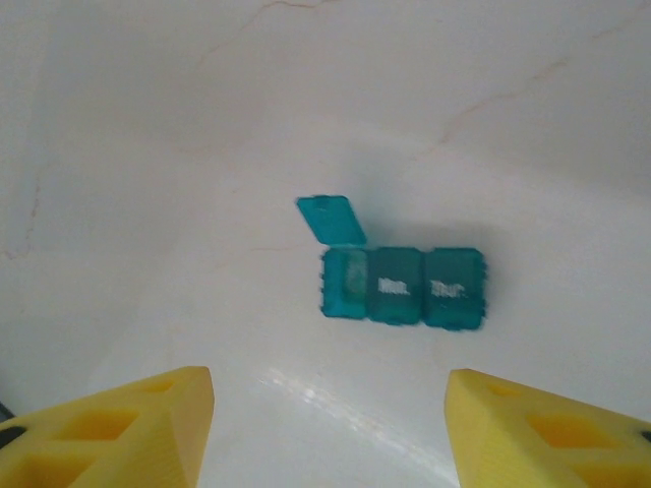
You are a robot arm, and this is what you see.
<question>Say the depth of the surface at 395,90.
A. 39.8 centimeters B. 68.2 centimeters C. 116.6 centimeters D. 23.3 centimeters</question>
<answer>D</answer>
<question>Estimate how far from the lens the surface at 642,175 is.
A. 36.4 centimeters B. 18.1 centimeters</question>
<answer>B</answer>
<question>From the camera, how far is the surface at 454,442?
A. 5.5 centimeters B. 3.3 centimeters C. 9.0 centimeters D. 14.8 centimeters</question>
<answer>C</answer>
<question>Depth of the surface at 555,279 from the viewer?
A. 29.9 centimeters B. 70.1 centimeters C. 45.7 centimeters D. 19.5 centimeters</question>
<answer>D</answer>
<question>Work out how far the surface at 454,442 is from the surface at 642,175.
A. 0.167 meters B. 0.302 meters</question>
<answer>A</answer>
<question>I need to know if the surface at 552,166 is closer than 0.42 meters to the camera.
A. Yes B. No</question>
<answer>A</answer>
